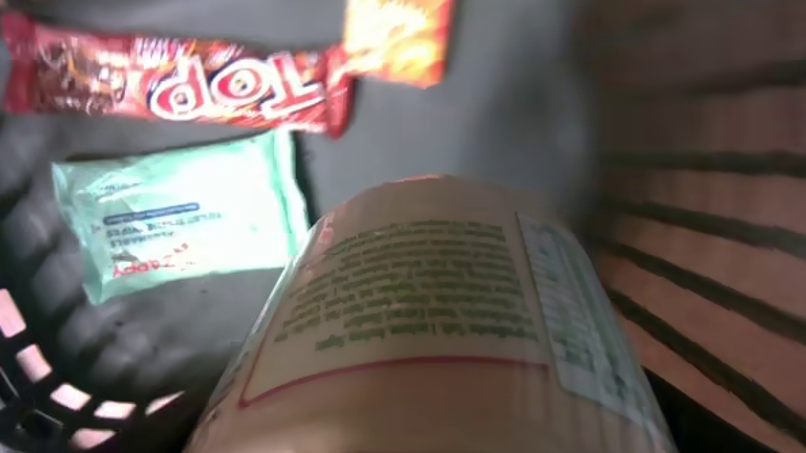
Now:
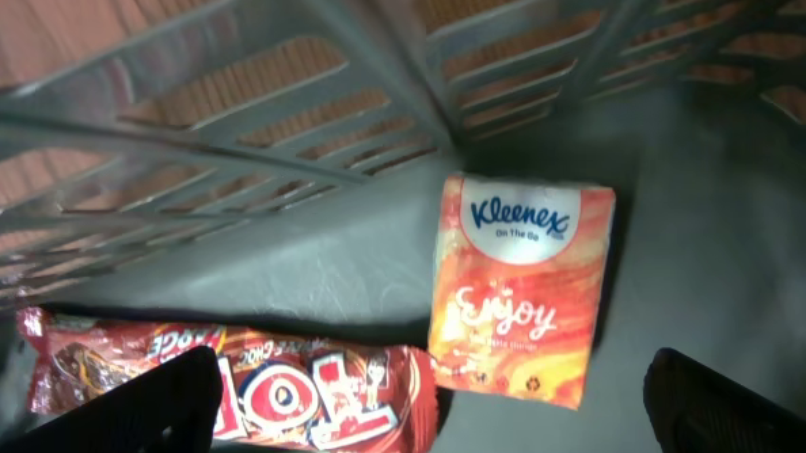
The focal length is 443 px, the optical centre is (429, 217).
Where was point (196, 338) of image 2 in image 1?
[172, 39]
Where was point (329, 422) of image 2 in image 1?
[275, 98]
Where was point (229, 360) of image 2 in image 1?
[201, 58]
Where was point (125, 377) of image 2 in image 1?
[110, 71]
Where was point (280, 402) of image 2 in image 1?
[239, 87]
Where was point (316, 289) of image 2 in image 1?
[263, 16]
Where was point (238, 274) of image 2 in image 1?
[202, 2]
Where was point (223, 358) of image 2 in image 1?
[196, 57]
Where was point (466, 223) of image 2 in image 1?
out of view
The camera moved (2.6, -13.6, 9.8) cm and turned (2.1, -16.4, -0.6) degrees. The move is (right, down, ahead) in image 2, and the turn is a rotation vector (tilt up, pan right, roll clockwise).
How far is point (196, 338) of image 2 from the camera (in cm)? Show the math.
Match in image 1: (172, 39)
Lens distortion: small
Corrected for the turn = (172, 39) rotated by (-2.1, 16.4, 0.6) degrees = (324, 74)
Shift in y = 74 − 338 = -264 px
Pixels from centre = 74 − 217 = -143 px
Depth = (focal length × move down − pixels from centre × move ahead) / shift = (443 × (-13.6) − (-143) × 9.8) / (-264) = (-6024.8 − (-1401.4)) / (-264) = -4623.4 / (-264) = 17.5 cm
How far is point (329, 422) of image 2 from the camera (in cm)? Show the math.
Match in image 1: (275, 98)
Lens distortion: small
Corrected for the turn = (275, 98) rotated by (-2.1, 16.4, 0.6) degrees = (409, 120)
Shift in y = 120 − 422 = -302 px
Pixels from centre = 120 − 217 = -97 px
Depth = (focal length × move down − pixels from centre × move ahead) / shift = (443 × (-13.6) − (-97) × 9.8) / (-302) = (-6024.8 − (-950.6)) / (-302) = -5074.2 / (-302) = 16.8 cm
